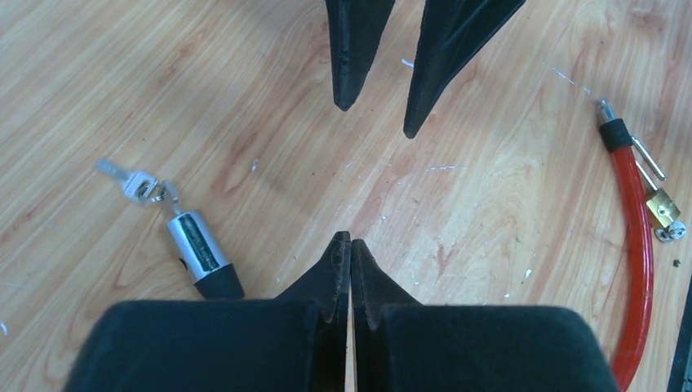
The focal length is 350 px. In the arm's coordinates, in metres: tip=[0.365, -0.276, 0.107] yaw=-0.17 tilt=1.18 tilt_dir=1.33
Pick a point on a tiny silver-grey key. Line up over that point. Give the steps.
Tiny silver-grey key: at (138, 183)
Where the gripper would land: (327, 267)
Gap right in the picture ≈ -0.126 m
Gap up in the picture ≈ 0.046 m
Picture right, in the arm's axes = (cos(yaw), sin(yaw)) = (cos(-0.17), sin(-0.17)) = (0.986, -0.169)
Picture up, in the arm's axes = (-sin(yaw), cos(yaw)) = (0.169, 0.986)
Move = gap right · picture right + gap up · picture up = -0.126 · (0.986, -0.169) + 0.046 · (0.169, 0.986) = (-0.116, 0.067) m
Goal = tip + move = (0.365, -0.276) + (-0.116, 0.067) = (0.249, -0.209) m
Length of the move = √((-0.116)² + 0.067²) = 0.134 m
Already lined up (within 0.02 m)? 0.134 ≥ 0.02, so no
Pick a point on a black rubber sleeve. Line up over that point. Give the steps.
Black rubber sleeve: at (217, 286)
Where the gripper would land: (327, 267)
Gap right in the picture ≈ -0.066 m
Gap up in the picture ≈ -0.015 m
Picture right, in the arm's axes = (cos(yaw), sin(yaw)) = (cos(-0.17), sin(-0.17)) = (0.986, -0.169)
Picture up, in the arm's axes = (-sin(yaw), cos(yaw)) = (0.169, 0.986)
Move = gap right · picture right + gap up · picture up = -0.066 · (0.986, -0.169) + (-0.015) · (0.169, 0.986) = (-0.068, -0.004) m
Goal = tip + move = (0.365, -0.276) + (-0.068, -0.004) = (0.297, -0.280) m
Length of the move = √((-0.068)² + (-0.004)²) = 0.068 m
Already lined up (within 0.02 m)? 0.068 ≥ 0.02, so no
